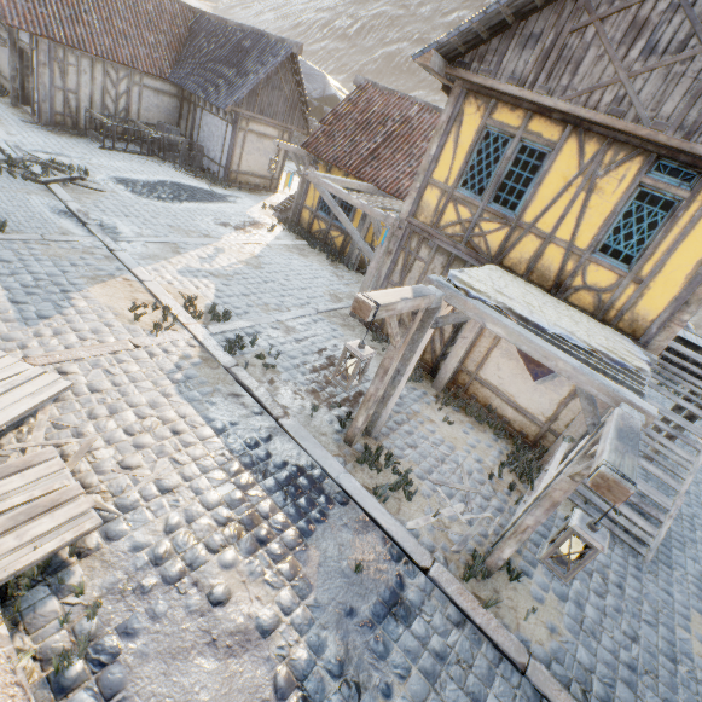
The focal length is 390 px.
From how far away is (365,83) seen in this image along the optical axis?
14329 mm

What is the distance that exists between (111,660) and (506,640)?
4.22 metres

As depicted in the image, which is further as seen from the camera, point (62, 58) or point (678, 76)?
point (62, 58)

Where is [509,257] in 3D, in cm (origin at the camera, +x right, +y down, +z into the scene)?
(326, -192, 778)

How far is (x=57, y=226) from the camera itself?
9192 mm

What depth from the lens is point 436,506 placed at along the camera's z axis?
6.15 m

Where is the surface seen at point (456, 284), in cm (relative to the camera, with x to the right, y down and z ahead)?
(153, -97, 552)

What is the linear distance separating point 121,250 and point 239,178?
32.7 ft

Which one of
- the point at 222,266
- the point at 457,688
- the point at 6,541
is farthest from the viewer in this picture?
the point at 222,266

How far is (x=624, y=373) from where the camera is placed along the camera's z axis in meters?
5.16

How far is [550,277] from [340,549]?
6125 millimetres

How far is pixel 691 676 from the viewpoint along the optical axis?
527 centimetres

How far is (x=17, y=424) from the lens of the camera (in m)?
4.89

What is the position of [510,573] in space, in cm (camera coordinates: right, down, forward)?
(227, 314, 552)

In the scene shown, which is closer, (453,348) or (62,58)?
(453,348)

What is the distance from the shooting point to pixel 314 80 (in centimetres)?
3215

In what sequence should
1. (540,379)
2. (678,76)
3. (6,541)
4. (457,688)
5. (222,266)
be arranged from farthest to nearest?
(222,266), (540,379), (678,76), (457,688), (6,541)

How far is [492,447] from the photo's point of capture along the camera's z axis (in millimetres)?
7974

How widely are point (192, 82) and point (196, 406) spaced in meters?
16.3

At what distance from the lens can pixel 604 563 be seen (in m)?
6.40

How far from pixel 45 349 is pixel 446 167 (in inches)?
318

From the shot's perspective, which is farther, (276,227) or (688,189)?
(276,227)

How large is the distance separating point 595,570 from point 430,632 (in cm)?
342
